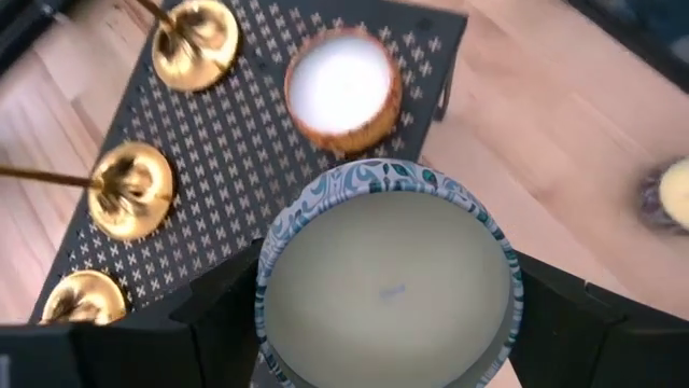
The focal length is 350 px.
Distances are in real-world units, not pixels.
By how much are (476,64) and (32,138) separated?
1.818 ft

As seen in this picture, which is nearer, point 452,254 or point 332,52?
point 452,254

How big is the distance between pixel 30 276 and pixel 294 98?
1.497ft

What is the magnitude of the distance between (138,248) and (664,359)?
0.264 m

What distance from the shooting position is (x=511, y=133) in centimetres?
32.3

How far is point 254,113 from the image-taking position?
22.9 centimetres

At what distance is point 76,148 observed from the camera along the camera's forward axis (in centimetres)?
43.5

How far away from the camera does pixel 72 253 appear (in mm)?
247

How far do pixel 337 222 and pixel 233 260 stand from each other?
0.031m

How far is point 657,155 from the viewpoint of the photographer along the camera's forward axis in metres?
0.294

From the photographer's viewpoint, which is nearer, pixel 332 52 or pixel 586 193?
pixel 332 52

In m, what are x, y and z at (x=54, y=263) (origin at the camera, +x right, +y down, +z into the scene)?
(-0.210, 0.047, 0.247)

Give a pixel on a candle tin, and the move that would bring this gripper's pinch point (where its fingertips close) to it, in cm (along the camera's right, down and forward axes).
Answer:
(389, 286), offset (0.0, 0.2, -2.8)

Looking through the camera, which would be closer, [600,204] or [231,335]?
[231,335]

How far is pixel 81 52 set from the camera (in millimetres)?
456

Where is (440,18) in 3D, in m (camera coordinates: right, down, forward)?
(0.057, -0.108, 0.209)

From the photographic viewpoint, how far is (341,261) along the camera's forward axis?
80 millimetres

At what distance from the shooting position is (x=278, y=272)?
3.11 inches
